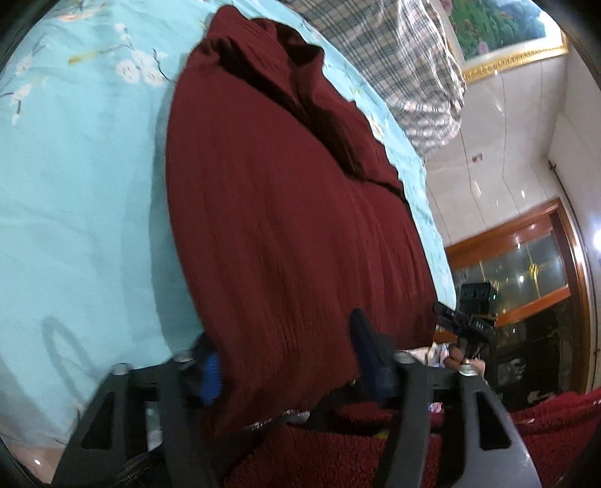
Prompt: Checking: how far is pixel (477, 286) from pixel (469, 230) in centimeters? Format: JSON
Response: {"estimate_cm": 190.6}

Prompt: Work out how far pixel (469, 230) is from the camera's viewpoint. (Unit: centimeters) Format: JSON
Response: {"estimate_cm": 172.3}

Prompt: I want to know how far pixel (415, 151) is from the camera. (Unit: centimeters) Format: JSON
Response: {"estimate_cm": 89.8}

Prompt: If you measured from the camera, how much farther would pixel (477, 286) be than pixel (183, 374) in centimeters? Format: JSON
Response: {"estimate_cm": 27.6}

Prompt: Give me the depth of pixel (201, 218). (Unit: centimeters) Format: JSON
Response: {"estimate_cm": 10.9}

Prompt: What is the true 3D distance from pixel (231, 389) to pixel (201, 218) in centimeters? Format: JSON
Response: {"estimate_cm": 8.4}

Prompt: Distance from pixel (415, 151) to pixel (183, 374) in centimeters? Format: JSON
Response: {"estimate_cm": 114.2}

